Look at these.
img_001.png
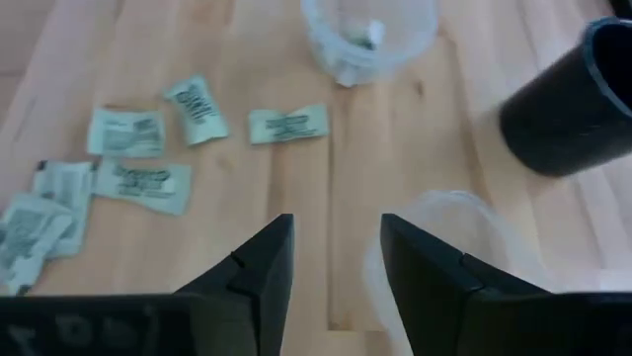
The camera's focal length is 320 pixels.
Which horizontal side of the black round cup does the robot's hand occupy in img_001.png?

left

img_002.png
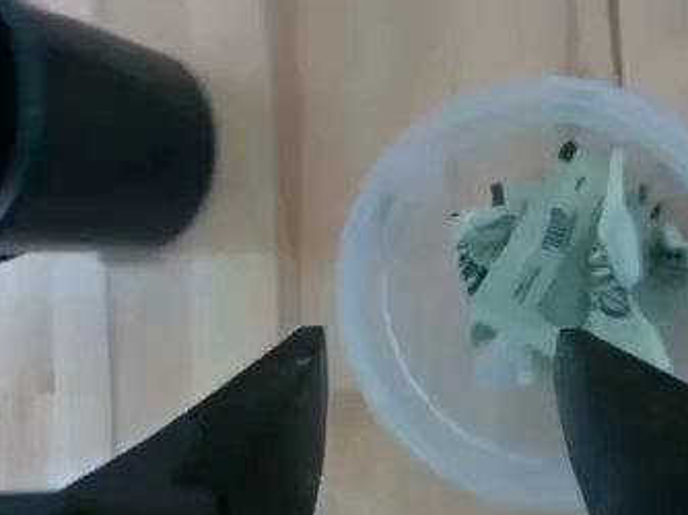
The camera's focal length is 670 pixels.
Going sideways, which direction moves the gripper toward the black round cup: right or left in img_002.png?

left

